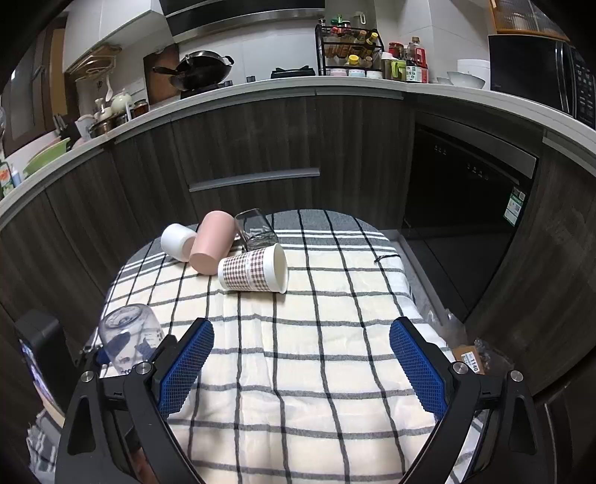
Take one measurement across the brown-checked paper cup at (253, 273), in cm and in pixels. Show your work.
True size ≈ 5.7 cm
Opposite edges: (248, 252), (257, 290)
Size in the image = √((257 − 248)² + (290 − 252)²) = 39 px
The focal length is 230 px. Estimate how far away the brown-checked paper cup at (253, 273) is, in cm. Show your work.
Distance = focal length × true size ÷ size in the image = 230 × 5.7 ÷ 39 = 33.6 cm
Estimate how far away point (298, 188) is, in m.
0.97
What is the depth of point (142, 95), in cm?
96.8
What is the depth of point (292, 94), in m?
0.71
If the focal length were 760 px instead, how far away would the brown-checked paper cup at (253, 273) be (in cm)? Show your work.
Distance = focal length × true size ÷ size in the image = 760 × 5.7 ÷ 39 = 111.1 cm
